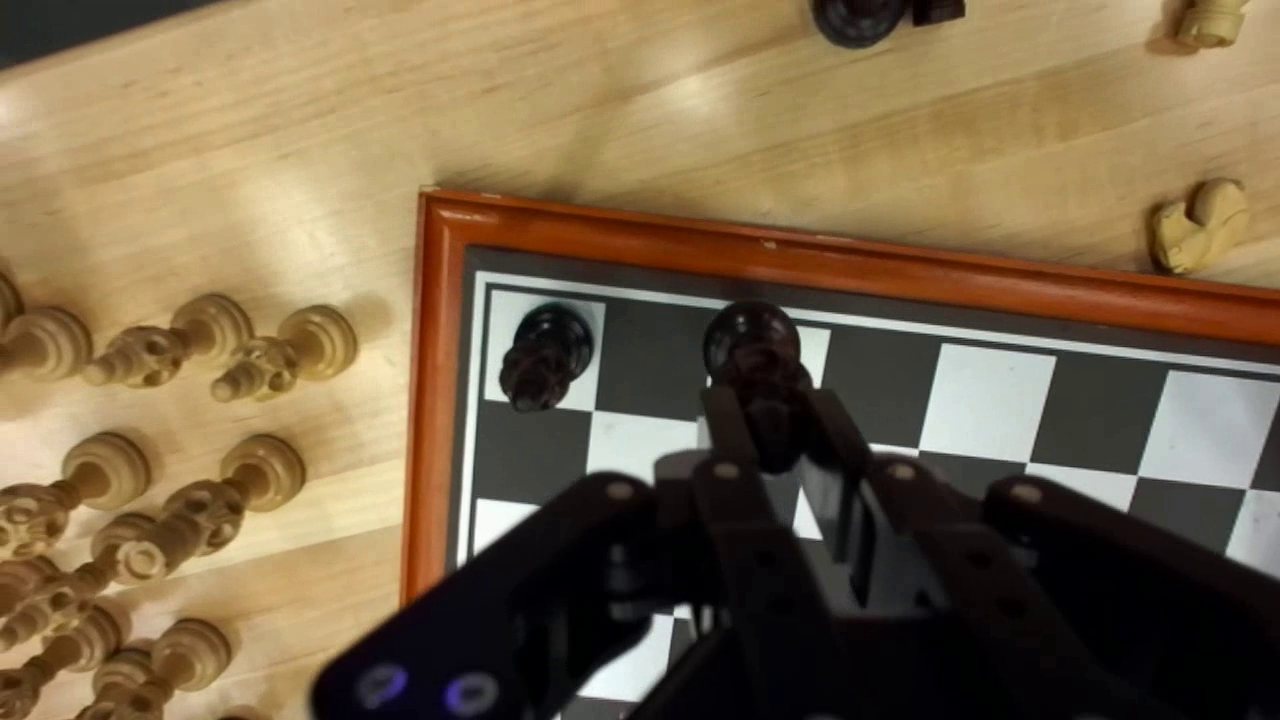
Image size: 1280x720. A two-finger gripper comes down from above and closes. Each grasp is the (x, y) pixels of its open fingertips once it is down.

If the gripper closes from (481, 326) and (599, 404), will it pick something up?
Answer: Yes

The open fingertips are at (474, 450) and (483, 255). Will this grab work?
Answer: No

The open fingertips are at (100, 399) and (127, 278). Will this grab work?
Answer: No

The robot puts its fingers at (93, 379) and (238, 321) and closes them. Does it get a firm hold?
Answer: Yes

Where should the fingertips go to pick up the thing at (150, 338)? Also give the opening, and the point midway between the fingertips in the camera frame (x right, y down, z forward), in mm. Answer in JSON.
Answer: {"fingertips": [[113, 267], [209, 431]], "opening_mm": 62, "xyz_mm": [-162, -3, 248]}

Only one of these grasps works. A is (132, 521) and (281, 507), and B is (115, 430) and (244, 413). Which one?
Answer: A

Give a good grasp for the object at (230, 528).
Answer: [[201, 465], [208, 561]]

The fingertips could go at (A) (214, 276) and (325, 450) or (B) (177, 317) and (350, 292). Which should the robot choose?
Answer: A

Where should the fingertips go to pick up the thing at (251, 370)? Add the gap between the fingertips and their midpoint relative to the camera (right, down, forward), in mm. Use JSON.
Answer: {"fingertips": [[198, 378], [366, 345]], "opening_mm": 60, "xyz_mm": [-120, 1, 246]}

